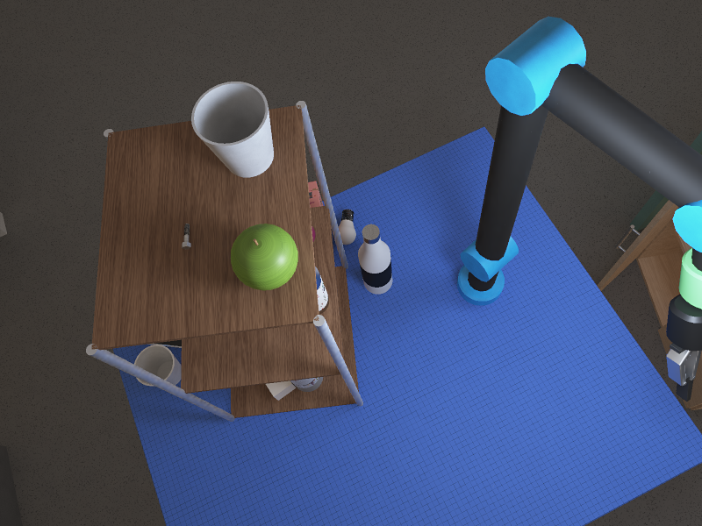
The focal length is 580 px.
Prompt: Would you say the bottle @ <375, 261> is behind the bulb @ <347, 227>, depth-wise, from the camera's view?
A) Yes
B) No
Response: B

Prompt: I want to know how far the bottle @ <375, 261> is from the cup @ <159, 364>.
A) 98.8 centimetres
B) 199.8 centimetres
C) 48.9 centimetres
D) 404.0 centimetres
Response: C

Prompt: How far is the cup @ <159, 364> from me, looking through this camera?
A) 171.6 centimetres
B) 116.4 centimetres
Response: B

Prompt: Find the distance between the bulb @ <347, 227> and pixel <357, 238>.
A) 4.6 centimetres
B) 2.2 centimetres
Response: A

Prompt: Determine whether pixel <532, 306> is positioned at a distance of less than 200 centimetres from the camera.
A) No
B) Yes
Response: B

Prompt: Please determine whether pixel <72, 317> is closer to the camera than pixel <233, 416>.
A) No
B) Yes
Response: A

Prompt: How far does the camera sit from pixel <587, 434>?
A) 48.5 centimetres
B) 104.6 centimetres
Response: B

